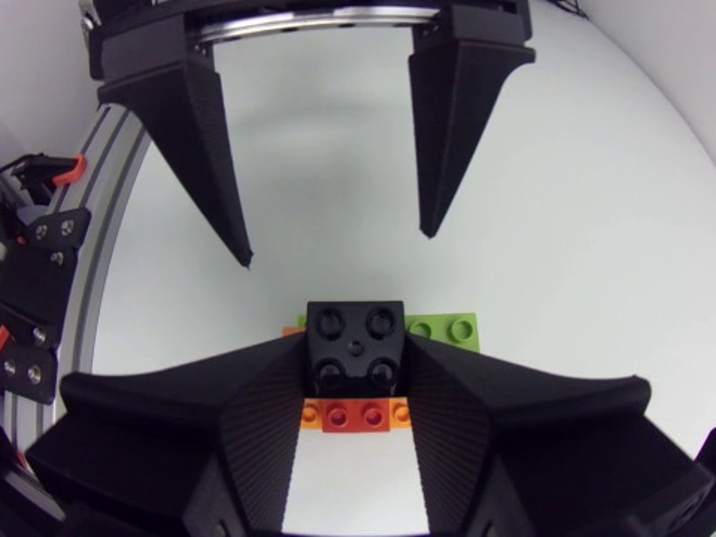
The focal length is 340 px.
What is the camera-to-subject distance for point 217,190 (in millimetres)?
100

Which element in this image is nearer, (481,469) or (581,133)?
(481,469)

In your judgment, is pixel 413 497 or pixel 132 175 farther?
pixel 132 175

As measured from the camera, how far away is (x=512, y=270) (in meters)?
0.236

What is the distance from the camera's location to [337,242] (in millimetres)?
245

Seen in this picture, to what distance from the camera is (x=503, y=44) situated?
8.6 centimetres

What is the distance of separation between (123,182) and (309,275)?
0.203 m

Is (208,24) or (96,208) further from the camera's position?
(96,208)

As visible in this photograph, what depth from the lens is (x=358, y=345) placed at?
107 mm

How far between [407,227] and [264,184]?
123mm

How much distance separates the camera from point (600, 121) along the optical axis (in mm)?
330

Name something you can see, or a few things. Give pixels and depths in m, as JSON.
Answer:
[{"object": "black brick", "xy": [355, 342], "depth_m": 0.107}]

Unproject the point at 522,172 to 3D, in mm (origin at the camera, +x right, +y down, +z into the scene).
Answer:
(153, -88, 280)

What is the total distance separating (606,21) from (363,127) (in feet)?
2.605

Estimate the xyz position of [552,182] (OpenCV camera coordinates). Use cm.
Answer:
(18.4, -7.9, 27.6)

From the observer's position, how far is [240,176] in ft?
0.897

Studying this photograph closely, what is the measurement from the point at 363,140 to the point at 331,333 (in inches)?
9.04

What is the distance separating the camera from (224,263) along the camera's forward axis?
237 millimetres
